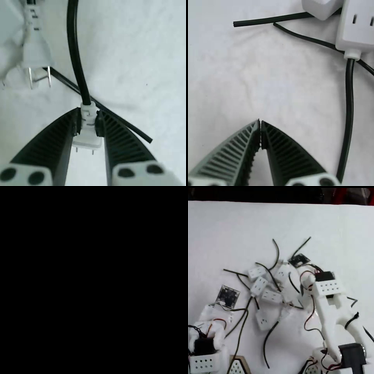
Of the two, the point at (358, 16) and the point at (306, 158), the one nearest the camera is the point at (306, 158).
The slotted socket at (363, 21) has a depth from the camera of 0.13 metres.
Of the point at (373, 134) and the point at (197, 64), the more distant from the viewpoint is the point at (197, 64).
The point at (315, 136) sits 0.13 metres from the camera.
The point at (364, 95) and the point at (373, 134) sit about 0.03 metres from each other.
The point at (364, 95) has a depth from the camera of 0.13 metres.
